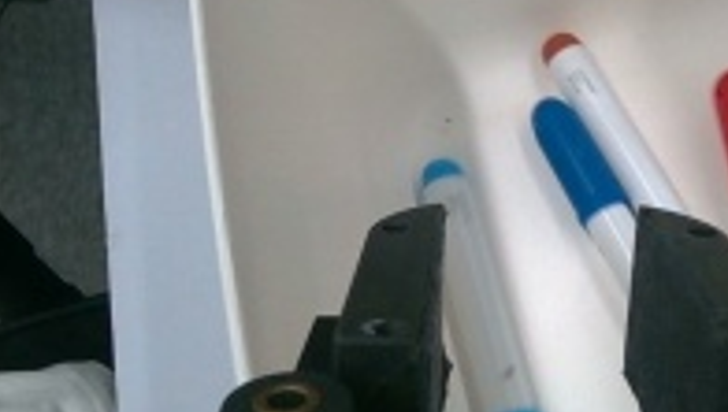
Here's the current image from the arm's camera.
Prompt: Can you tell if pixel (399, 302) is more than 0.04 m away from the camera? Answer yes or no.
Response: yes

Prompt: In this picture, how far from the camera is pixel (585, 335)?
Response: 0.25 m

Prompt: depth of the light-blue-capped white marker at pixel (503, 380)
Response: 0.24 m

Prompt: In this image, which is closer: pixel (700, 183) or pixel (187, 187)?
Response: pixel (700, 183)

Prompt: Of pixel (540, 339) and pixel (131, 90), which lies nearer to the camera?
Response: pixel (540, 339)

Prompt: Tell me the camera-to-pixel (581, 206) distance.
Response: 0.25 m

